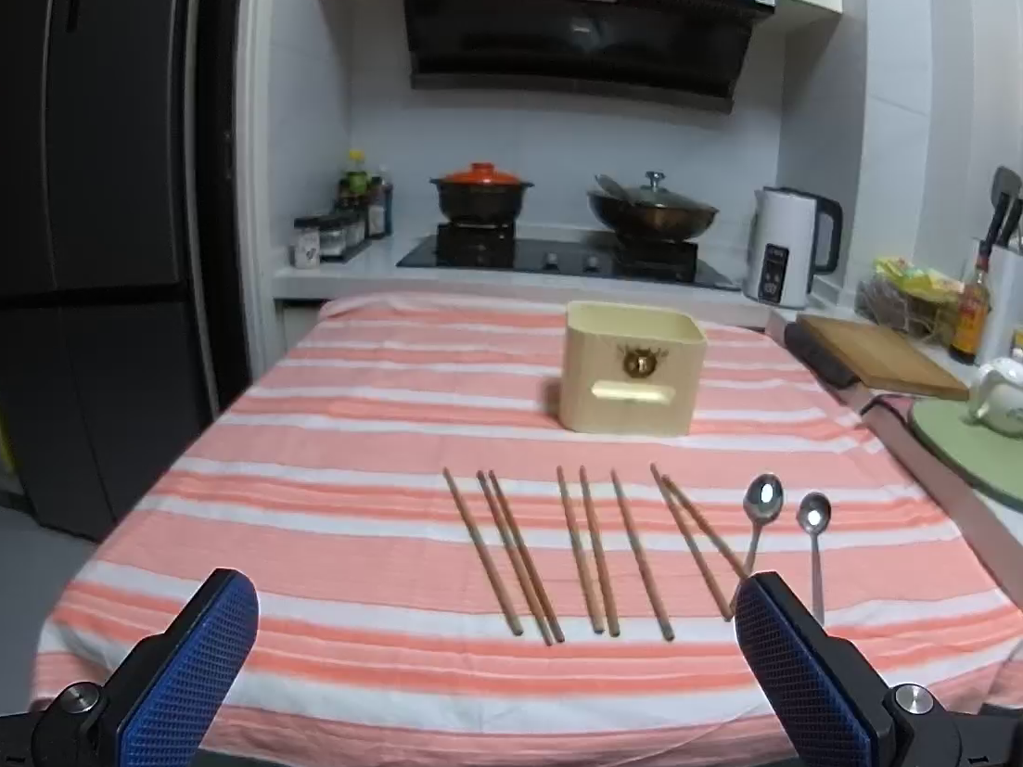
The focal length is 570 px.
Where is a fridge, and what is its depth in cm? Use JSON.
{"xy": [72, 114], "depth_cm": 90.6}
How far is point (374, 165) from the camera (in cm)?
153.8
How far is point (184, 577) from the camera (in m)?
0.41
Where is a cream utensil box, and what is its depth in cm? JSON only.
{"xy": [634, 362], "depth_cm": 62.3}
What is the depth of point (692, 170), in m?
1.48
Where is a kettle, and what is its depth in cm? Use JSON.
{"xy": [784, 257], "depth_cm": 101.7}
